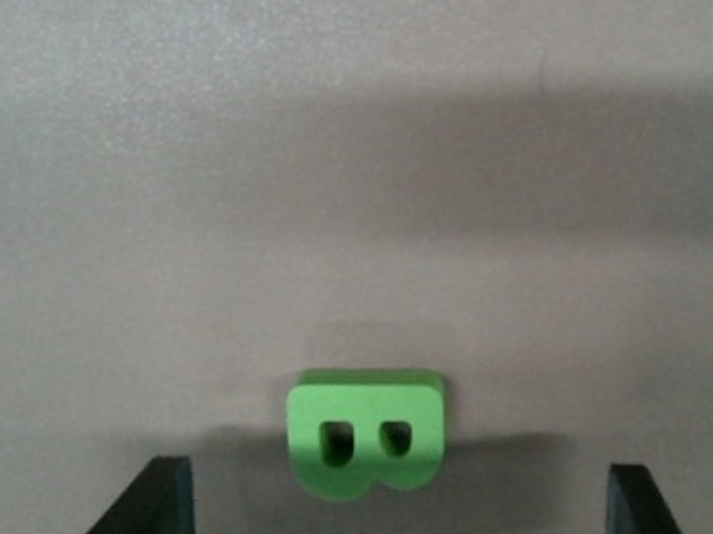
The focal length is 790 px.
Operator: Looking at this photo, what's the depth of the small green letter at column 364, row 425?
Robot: Approximately 156 millimetres
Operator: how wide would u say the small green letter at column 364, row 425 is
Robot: Approximately 31 millimetres
